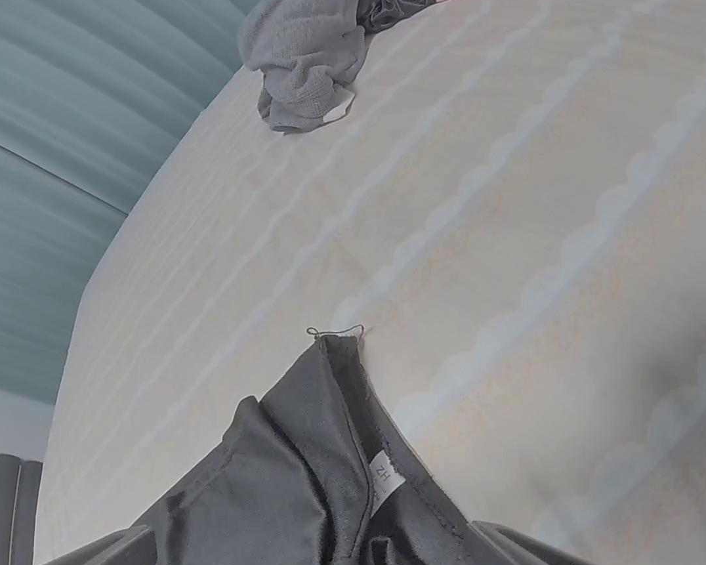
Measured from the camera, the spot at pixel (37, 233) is 49 inches away.
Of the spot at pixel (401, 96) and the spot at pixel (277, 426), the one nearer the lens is the spot at pixel (277, 426).
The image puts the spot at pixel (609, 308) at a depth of 5 inches.
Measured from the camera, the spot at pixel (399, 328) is 7 inches away.
